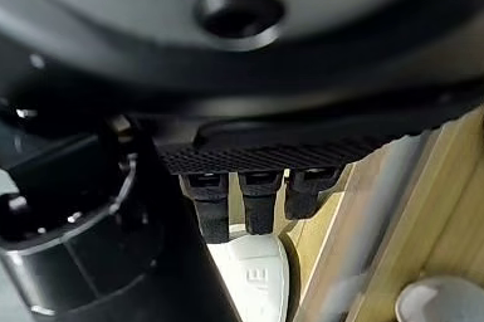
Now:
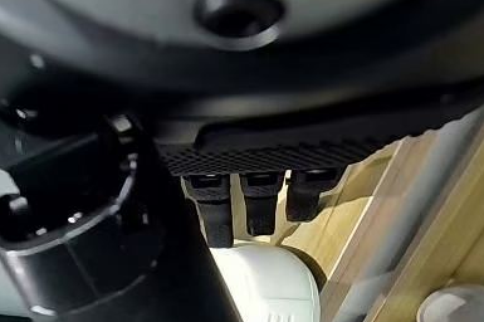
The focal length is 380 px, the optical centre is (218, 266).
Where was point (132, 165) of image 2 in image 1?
on the gripper
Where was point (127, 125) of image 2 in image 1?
on the gripper
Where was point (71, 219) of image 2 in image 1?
on the gripper
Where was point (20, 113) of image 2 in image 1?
on the gripper
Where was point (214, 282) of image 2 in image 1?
on the gripper
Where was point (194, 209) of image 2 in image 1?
on the gripper
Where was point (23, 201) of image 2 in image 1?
on the gripper
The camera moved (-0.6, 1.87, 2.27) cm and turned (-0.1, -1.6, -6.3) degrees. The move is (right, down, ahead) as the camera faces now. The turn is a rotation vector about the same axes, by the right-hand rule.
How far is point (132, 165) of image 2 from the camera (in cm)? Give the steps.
In image 1: it moves with the camera, so can't triangulate
Depth ≈ 5.5 cm
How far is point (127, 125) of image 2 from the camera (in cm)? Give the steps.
In image 1: it moves with the camera, so can't triangulate
Depth ≈ 5.5 cm
